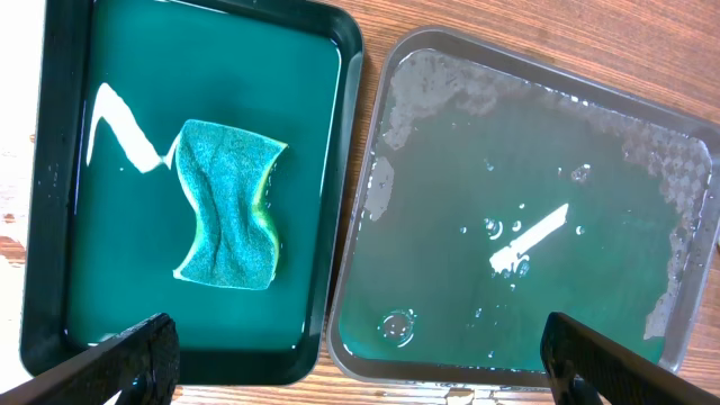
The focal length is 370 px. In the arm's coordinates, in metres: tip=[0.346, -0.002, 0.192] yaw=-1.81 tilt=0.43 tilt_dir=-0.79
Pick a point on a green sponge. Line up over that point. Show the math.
Green sponge: at (226, 156)
Where the gripper would land: (299, 221)
Offset right in the image: about -0.050 m
Offset up in the image: about 0.050 m
Image right, in the arm's axes = (cos(yaw), sin(yaw)) = (cos(-1.81), sin(-1.81)) = (-0.237, -0.972)
Image up, in the arm's axes = (-sin(yaw), cos(yaw)) = (0.972, -0.237)
Move = offset right * image right + offset up * image up = -0.050 * (-0.237, -0.972) + 0.050 * (0.972, -0.237) = (0.060, 0.037) m
New position = tip + move = (0.346, -0.002) + (0.060, 0.037) = (0.406, 0.035) m
Distance to move = sqrt(0.060^2 + 0.037^2) = 0.070 m
Lined up before the move (within 0.02 m)? 0.070 >= 0.02, so no
